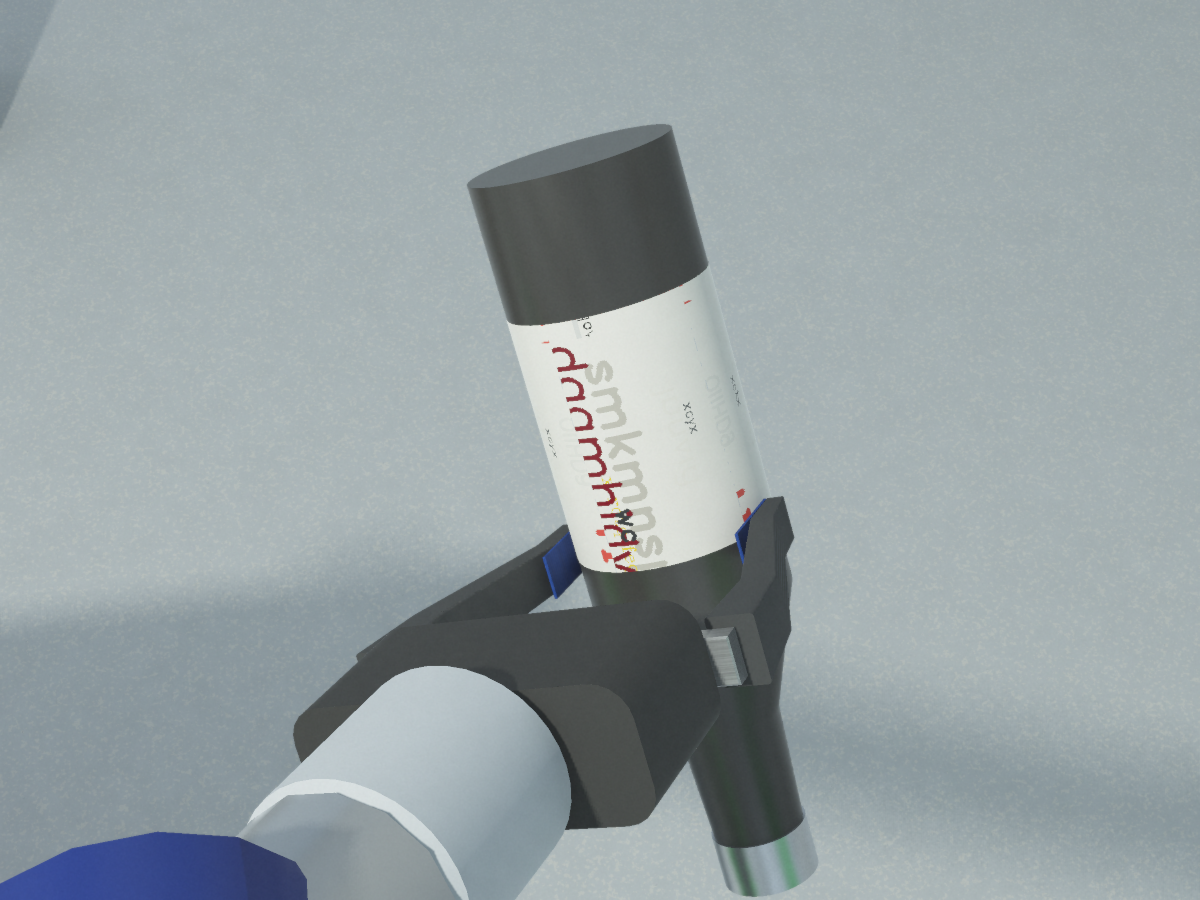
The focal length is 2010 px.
<question>What is the true 3D distance from the bottle located at [647, 434] to the spot at pixel [965, 587]?</question>
<answer>Best guess: 1.58 meters.</answer>
<question>What is the true 3D distance from the spot at pixel [218, 215] to the spot at pixel [376, 238]?</question>
<answer>Best guess: 0.20 meters.</answer>
<question>What is the true 3D distance from the spot at pixel [782, 809] to the spot at pixel [492, 315]?</question>
<answer>Best guess: 1.77 meters.</answer>
<question>What is the true 3D distance from the spot at pixel [1148, 870] to the spot at pixel [526, 414]?</question>
<answer>Best guess: 0.82 meters.</answer>
<question>Check if the spot at pixel [965, 587] is closer to camera than the bottle located at [647, 434]. True or false?</question>
<answer>false</answer>
